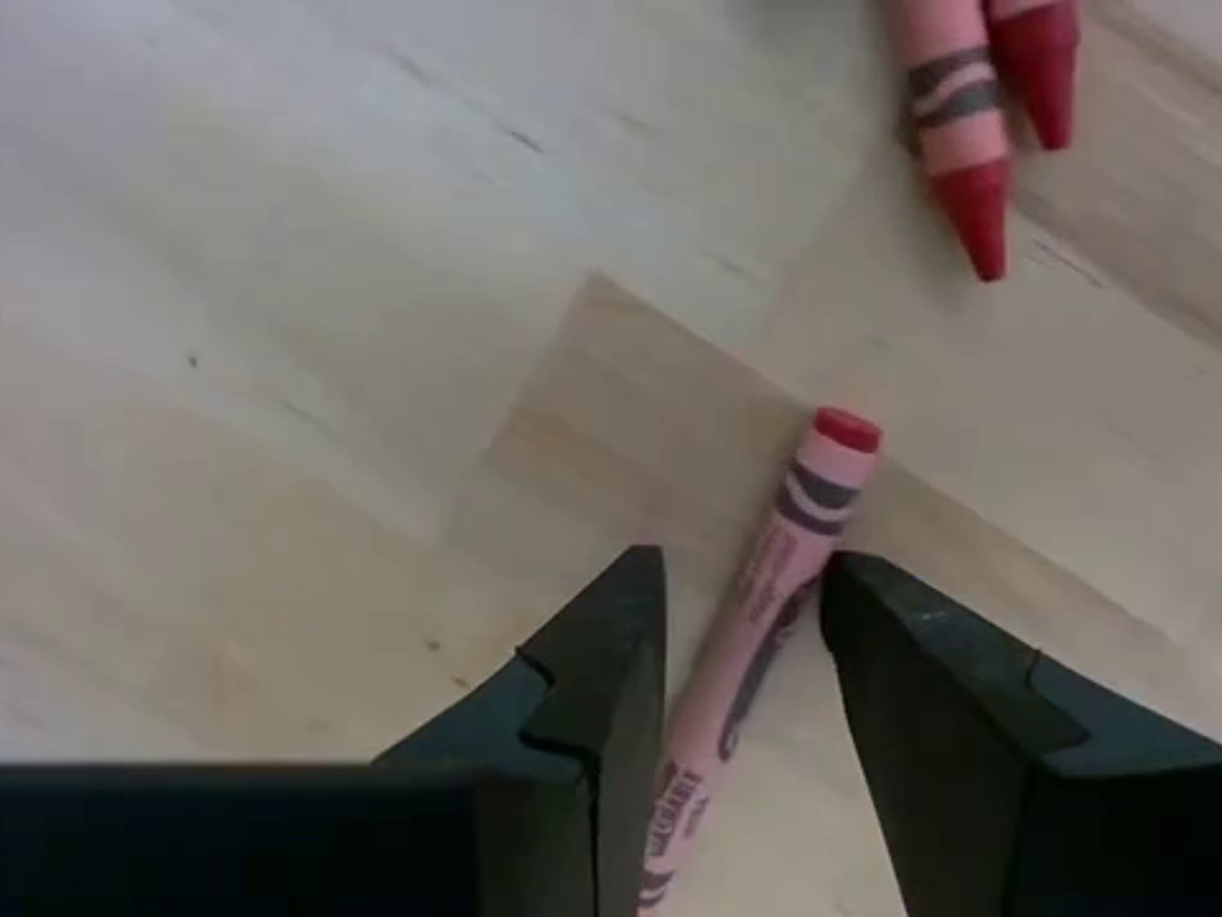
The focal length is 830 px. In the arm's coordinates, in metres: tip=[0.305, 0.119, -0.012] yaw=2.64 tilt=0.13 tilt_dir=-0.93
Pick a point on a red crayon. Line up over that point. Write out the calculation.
Red crayon: at (757, 635)
Spot straight below the gripper: (770, 593)
Error right in the picture: about -0.001 m
Error up in the picture: about -0.005 m
Picture right, in the arm's axes = (cos(yaw), sin(yaw)) = (cos(2.64), sin(2.64)) = (-0.877, 0.481)
Picture up, in the arm's axes = (-sin(yaw), cos(yaw)) = (-0.481, -0.877)
Move = error right * picture right + error up * picture up = -0.001 * (-0.877, 0.481) + (-0.005) * (-0.481, -0.877) = (0.003, 0.004) m
Target = tip + move = (0.305, 0.119) + (0.003, 0.004) = (0.308, 0.123) m
Length of the move = sqrt(0.003^2 + 0.004^2) = 0.005 m
Lined up to begin with (within 0.02 m)? 0.005 < 0.02, so yes
